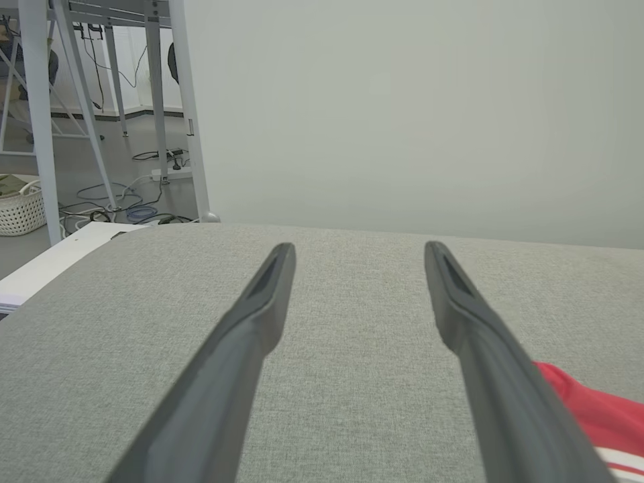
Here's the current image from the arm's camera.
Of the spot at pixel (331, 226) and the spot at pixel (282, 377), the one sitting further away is the spot at pixel (331, 226).
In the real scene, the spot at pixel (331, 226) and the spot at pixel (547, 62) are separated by 0.521 m, point to point.
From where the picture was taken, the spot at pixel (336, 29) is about 0.559 m away.
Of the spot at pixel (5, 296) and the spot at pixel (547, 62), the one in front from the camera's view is the spot at pixel (547, 62).
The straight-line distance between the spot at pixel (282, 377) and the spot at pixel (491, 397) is 0.228 m.
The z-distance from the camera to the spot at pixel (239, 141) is 0.697 m.
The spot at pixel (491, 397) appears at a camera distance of 0.061 m.
